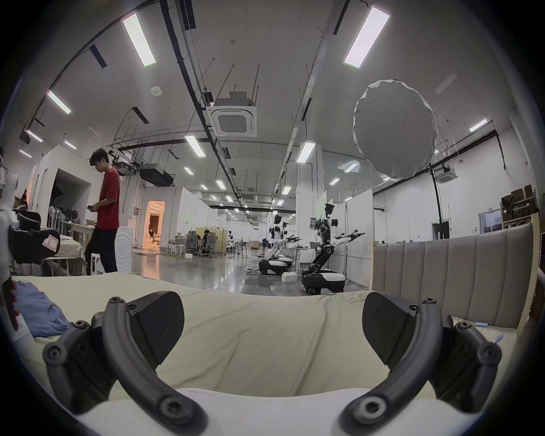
Under 14 m from the camera, pixel (160,161)? Answer: Yes.
pixel (240,290) vs pixel (171,181), which is further away Answer: pixel (171,181)
What's the 3D distance pixel (249,263) to pixel (249,118)? Answer in meters. Digits only. Answer: 4.69
Estimate the camera's range to pixel (348,88). Answer in meters. Digits only. Answer: 3.43
Depth estimate for pixel (249,118), please. Answer in meters. Digits only. Answer: 2.99
How far do you reckon pixel (348,88) is from pixel (357,289)? Answer in meters. Digits only. Answer: 5.32
How far does the camera sit from pixel (249,263)? Answer in meters. Digits only. Answer: 5.74
